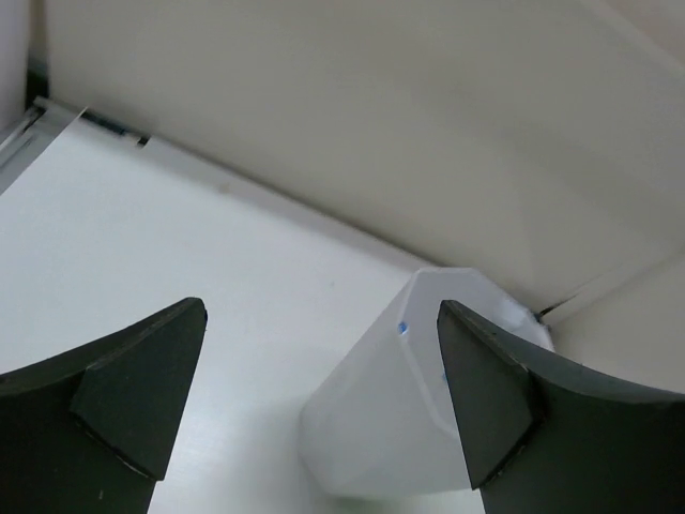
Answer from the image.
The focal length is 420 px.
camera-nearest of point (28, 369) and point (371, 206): point (28, 369)
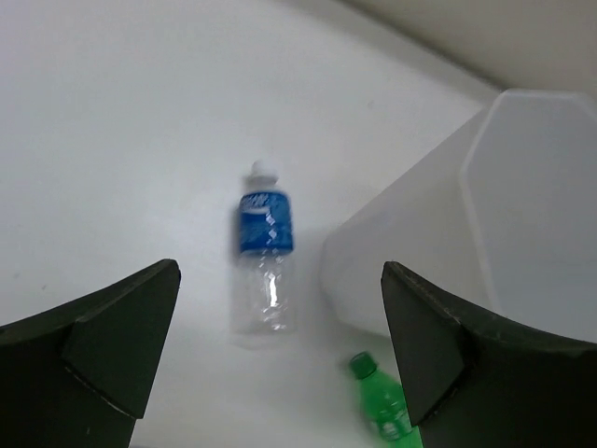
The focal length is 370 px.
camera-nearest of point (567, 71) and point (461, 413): point (461, 413)
